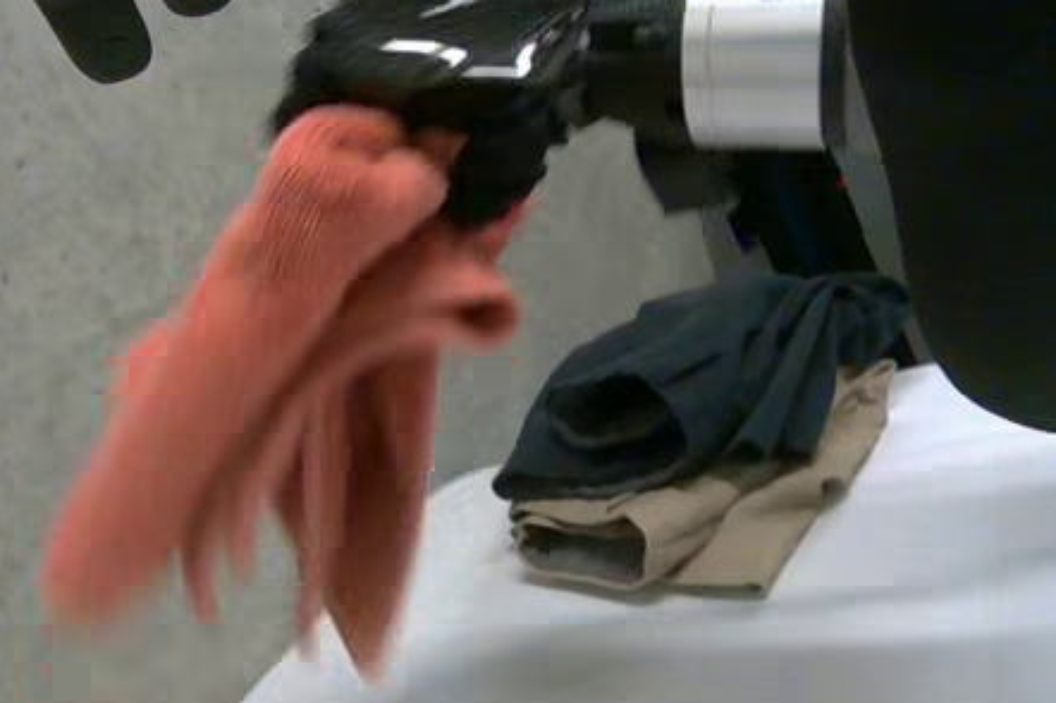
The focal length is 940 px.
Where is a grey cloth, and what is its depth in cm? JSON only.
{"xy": [715, 376], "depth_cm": 57.4}
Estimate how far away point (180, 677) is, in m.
0.697
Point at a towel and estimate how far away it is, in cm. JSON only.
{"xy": [725, 529], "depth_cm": 56.2}
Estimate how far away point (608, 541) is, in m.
0.628
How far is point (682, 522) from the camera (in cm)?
55.9
